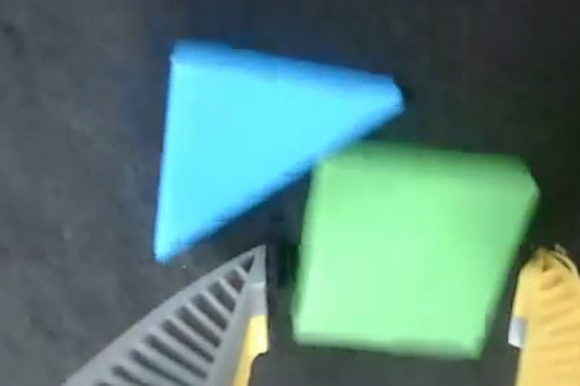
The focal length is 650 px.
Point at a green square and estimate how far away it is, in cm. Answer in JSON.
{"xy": [412, 236], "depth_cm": 10.7}
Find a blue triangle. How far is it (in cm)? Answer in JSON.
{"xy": [252, 117], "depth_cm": 9.7}
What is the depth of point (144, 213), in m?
0.108
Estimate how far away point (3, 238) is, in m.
0.109
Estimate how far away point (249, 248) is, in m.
0.113
